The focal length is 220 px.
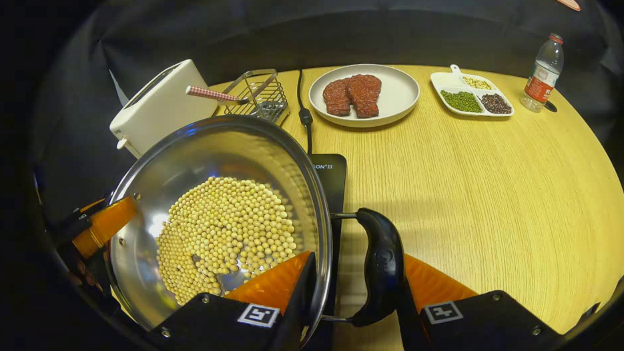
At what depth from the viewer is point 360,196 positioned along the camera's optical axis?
0.877ft

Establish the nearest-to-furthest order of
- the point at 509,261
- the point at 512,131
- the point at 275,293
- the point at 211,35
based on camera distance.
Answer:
the point at 275,293, the point at 509,261, the point at 512,131, the point at 211,35

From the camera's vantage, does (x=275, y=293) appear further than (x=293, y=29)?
No

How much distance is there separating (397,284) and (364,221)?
0.160ft

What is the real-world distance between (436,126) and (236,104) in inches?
12.55

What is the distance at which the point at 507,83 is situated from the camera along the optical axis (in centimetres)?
31.7

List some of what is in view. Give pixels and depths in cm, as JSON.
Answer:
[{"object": "side handle so beans", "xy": [223, 235], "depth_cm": 20.2}, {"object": "plate", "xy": [365, 95], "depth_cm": 34.5}]

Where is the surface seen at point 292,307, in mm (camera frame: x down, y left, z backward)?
(66, 11, -77)

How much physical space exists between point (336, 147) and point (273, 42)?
0.361m

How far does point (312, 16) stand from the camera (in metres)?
0.351

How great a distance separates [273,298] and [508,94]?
579 millimetres

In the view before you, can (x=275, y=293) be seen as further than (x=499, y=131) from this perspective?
No

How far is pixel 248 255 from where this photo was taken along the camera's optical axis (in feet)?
0.612

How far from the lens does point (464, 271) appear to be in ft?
0.563

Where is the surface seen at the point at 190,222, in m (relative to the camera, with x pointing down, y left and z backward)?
(0.063, 0.145, -0.217)

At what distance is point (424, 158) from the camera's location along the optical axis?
27.3cm

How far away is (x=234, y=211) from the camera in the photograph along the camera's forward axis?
21.4 centimetres

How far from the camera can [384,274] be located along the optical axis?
9.6 cm
